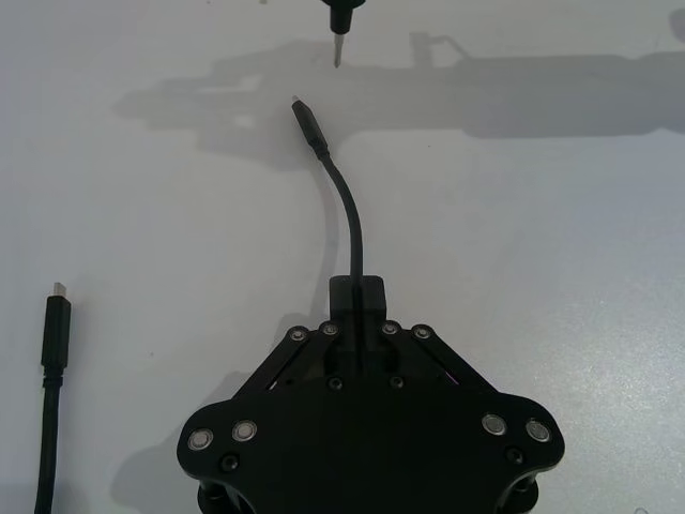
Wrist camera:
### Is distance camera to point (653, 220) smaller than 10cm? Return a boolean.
false

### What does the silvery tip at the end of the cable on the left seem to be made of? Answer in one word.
Metal

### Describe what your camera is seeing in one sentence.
A black gripper holds a short black cable with its connector pointing away over a pale surface, with another black cable end at the left, a dark pointed tool tip at the top and grey shadows across the surface.

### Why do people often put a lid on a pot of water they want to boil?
To trap heat so it boils faster

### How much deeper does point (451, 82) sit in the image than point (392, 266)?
7.1cm

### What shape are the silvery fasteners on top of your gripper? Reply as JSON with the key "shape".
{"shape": "round"}

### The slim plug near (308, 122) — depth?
22.5cm

